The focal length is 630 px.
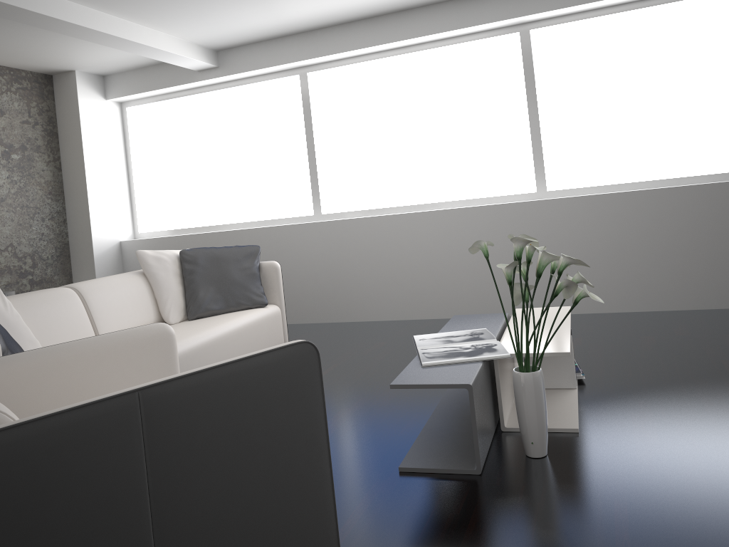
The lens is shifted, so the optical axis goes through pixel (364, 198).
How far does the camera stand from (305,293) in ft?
17.9

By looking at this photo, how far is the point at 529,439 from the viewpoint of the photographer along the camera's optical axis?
2248 millimetres

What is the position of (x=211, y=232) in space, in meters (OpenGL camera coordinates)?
(-1.41, -0.32, -5.77)

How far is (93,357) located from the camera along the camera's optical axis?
6.03 feet

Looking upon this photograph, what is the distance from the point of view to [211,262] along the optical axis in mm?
4096

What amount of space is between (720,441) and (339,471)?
137cm

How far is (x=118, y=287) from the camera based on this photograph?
3639mm

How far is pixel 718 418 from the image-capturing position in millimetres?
2436

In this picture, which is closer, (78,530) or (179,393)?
(78,530)

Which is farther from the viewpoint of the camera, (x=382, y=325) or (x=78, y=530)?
(x=382, y=325)

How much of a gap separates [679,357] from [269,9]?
11.7ft

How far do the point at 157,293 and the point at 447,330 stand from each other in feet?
6.07

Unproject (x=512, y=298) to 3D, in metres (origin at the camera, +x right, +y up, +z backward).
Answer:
(0.54, -0.37, -2.30)

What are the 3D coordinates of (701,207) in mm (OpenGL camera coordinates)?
(2340, -65, -4351)

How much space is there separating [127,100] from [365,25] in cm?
265

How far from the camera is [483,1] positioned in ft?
15.9

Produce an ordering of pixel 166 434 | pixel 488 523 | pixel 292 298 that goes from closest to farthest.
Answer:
pixel 166 434
pixel 488 523
pixel 292 298

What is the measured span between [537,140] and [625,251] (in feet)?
3.51

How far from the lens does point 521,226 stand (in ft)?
15.7

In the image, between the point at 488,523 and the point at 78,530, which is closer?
the point at 78,530

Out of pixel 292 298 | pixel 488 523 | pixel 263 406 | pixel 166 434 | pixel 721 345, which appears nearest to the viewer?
pixel 166 434

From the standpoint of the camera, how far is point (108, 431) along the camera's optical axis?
1165 mm

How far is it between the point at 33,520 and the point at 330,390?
2.38 m
